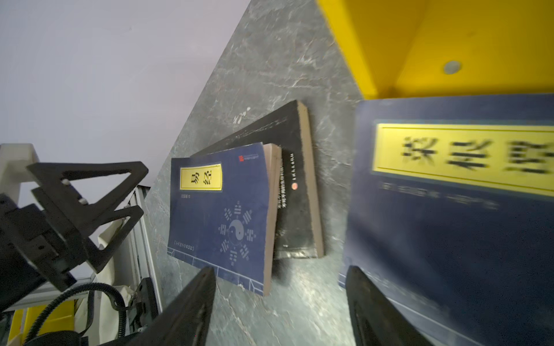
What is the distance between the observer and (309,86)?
8.84 inches

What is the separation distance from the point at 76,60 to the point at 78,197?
276 millimetres

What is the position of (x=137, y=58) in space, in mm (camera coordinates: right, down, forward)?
(-252, -180, 346)

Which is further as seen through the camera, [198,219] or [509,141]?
[198,219]

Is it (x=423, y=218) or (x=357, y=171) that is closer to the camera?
(x=423, y=218)

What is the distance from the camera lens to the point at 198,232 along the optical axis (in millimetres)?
244

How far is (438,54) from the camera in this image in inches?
5.59

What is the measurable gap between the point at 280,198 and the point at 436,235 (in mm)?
121

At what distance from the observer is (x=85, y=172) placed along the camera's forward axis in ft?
0.587

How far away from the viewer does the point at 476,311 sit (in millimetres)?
103

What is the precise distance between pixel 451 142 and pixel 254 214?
0.518 feet

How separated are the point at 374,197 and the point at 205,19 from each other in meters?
0.429

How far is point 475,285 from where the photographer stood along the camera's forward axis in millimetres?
104

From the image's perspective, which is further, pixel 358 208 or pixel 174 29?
pixel 174 29

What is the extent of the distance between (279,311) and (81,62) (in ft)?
1.452

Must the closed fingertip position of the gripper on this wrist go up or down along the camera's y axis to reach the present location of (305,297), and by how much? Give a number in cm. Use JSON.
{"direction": "down", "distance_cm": 5.7}

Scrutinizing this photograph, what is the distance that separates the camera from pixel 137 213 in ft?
0.913

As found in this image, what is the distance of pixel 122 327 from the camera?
1.024 ft

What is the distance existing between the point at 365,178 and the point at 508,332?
0.318 feet

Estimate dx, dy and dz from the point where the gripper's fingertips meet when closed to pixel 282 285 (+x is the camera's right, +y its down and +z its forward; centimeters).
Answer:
(0.4, 5.6, 9.2)

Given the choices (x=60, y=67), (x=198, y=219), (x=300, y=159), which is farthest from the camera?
(x=60, y=67)

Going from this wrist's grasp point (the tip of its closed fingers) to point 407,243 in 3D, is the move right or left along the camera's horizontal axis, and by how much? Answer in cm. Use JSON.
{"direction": "right", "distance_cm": 8.3}

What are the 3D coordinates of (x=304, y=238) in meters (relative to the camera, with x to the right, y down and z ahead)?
(0.022, 0.058, 0.169)

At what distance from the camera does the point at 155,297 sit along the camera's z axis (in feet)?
1.035

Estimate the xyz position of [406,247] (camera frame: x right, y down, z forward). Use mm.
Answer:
(81, 48, 124)

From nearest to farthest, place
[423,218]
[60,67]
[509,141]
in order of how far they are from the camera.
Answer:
[509,141] < [423,218] < [60,67]

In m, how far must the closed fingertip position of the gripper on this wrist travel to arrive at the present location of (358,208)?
0.079
